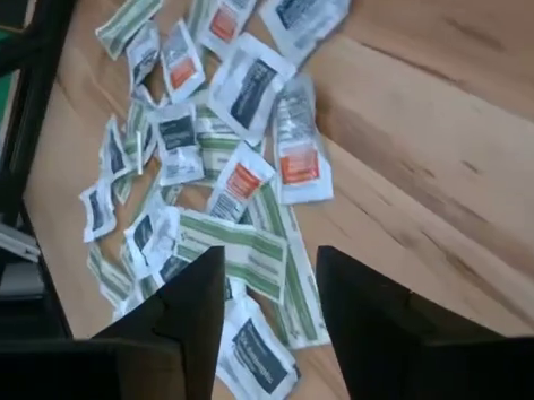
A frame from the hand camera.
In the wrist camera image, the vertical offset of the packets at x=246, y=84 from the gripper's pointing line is 0.04 m up.
